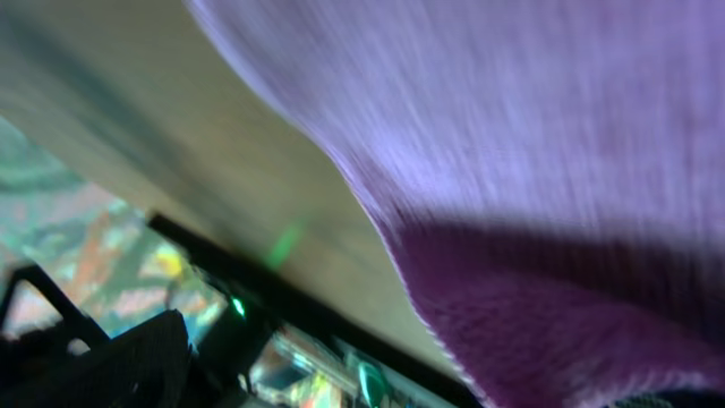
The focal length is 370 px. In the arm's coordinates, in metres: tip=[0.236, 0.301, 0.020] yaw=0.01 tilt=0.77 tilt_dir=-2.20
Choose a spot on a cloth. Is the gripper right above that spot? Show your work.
Cloth: pixel (512, 118)
Spot straight below the gripper: (414, 238)
Error right in the image ≈ 0.011 m
Error up in the image ≈ 0.057 m
Image right, in the arm's axes = (cos(yaw), sin(yaw)) = (cos(0.01), sin(0.01)) = (1.000, 0.010)
Image up, in the arm's axes = (-sin(yaw), cos(yaw)) = (-0.010, 1.000)
Move = error right · image right + error up · image up = 0.011 · (1.000, 0.010) + 0.057 · (-0.010, 1.000) = (0.010, 0.057) m
New position = tip + move = (0.236, 0.301) + (0.010, 0.057) = (0.246, 0.358) m
Length of the move = √(0.010² + 0.057²) = 0.058 m
Lined up (within 0.02 m)? 0.058 ≥ 0.02, so no
